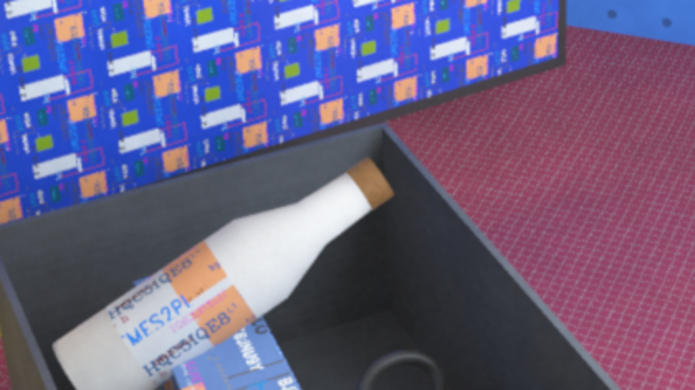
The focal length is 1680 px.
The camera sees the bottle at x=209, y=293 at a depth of one hundred four centimetres.
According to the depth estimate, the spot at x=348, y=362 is one hundred twenty-six centimetres from the camera.
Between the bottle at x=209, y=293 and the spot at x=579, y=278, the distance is forty centimetres.
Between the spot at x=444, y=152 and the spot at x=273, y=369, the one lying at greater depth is the spot at x=444, y=152.
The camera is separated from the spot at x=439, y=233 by one hundred seventeen centimetres.
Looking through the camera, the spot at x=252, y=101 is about one hundred thirty-one centimetres away.
